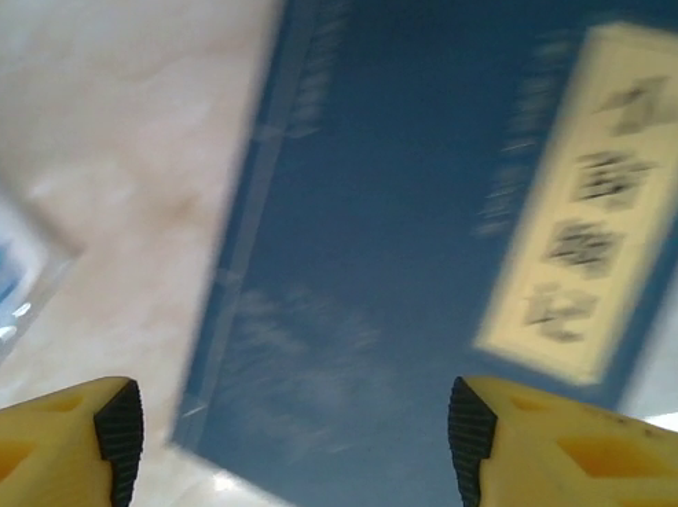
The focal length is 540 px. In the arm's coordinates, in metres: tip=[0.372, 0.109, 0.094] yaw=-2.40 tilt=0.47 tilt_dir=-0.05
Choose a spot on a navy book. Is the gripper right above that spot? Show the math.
Navy book: at (493, 125)
Where the gripper would land: (376, 288)
Offset right in the image ≈ 0.030 m
Offset up in the image ≈ 0.048 m
Image right, in the arm's axes = (cos(yaw), sin(yaw)) = (cos(-2.40), sin(-2.40)) = (-0.737, -0.675)
Image up, in the arm's axes = (-sin(yaw), cos(yaw)) = (0.675, -0.737)
Move = offset right * image right + offset up * image up = 0.030 * (-0.737, -0.675) + 0.048 * (0.675, -0.737) = (0.010, -0.056) m
New position = tip + move = (0.372, 0.109) + (0.010, -0.056) = (0.382, 0.053) m
Distance to move = sqrt(0.010^2 + (-0.056)^2) = 0.057 m
Lined up (within 0.02 m)? 0.057 >= 0.02, so no
